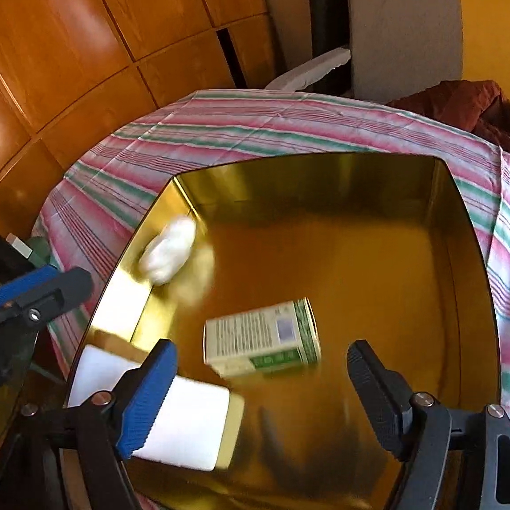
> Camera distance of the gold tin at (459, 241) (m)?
About 0.162 m
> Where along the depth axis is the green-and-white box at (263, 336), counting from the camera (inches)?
About 6.5 in
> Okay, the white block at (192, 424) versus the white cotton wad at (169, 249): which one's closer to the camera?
The white block
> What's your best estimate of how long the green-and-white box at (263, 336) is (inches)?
About 2.9 in
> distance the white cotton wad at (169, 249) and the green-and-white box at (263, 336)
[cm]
About 11.7 cm
